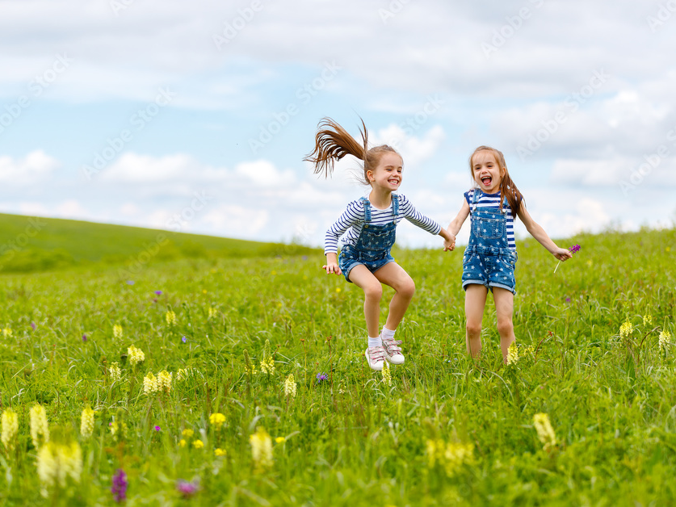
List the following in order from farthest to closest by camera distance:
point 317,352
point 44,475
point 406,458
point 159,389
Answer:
point 317,352 > point 159,389 > point 406,458 > point 44,475

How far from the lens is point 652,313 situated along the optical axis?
6.36 meters

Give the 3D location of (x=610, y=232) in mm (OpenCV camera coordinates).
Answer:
(6739, -527, 14693)

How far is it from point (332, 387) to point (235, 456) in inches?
54.8

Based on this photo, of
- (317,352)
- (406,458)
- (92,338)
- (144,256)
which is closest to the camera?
(406,458)

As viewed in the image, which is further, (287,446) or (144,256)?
(144,256)

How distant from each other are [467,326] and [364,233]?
126 cm

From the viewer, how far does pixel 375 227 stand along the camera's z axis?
18.3 ft

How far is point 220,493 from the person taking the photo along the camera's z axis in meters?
3.07

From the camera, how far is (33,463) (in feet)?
12.3

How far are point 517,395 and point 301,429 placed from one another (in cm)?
156

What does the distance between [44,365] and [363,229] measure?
12.3 feet

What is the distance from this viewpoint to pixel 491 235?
17.7 feet

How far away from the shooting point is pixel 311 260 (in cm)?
1330

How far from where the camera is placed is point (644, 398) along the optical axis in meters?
4.17

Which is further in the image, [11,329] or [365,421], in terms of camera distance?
[11,329]

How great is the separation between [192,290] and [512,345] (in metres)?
6.49

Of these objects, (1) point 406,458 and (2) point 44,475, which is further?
(1) point 406,458

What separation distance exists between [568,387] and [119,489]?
3.03 meters

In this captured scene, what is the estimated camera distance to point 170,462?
3.42 m

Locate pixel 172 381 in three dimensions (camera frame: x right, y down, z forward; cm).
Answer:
(-151, 117, 547)

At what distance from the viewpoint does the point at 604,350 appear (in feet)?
19.0

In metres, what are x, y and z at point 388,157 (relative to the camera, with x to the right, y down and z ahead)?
(0.46, -0.87, 5.42)
